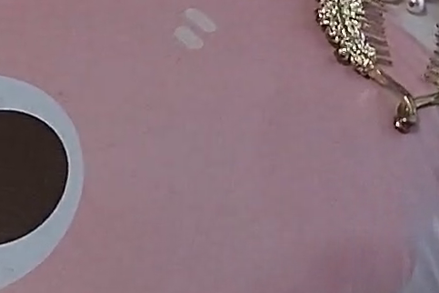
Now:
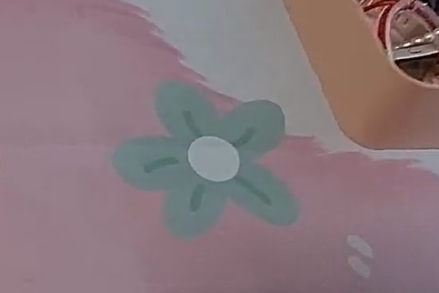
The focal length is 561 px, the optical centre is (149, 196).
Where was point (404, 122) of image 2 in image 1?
out of view
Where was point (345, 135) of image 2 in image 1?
out of view
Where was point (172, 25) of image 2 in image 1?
out of view
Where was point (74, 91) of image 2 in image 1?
out of view
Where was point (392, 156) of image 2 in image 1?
out of view
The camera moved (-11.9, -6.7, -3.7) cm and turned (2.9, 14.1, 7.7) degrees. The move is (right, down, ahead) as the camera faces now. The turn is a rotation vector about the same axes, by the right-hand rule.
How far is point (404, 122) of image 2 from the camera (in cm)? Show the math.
Same point in image 1: out of view, so can't triangulate
Depth by eye ~ 22.3 cm
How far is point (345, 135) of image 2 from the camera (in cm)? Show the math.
Same point in image 1: out of view, so can't triangulate
Depth by eye ~ 24.1 cm
